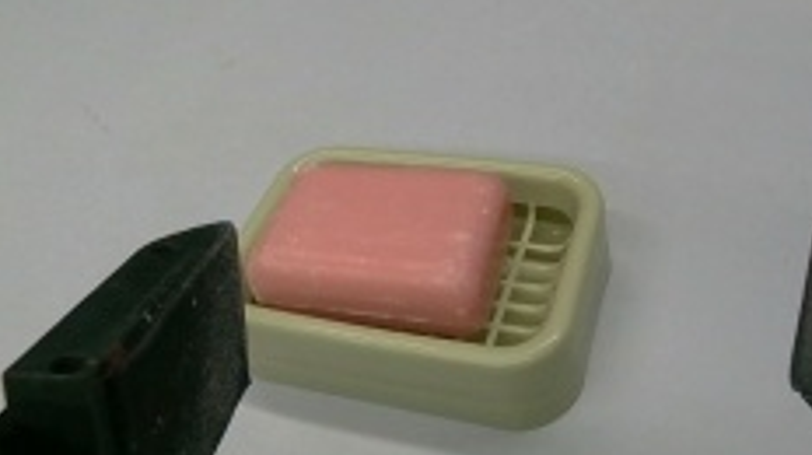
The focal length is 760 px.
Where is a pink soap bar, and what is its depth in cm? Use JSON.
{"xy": [379, 250], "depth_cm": 22.9}
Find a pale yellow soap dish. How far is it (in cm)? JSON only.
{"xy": [498, 379], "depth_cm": 21.7}
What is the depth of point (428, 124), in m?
0.34
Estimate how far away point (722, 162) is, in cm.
29.5
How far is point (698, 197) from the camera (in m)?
0.28
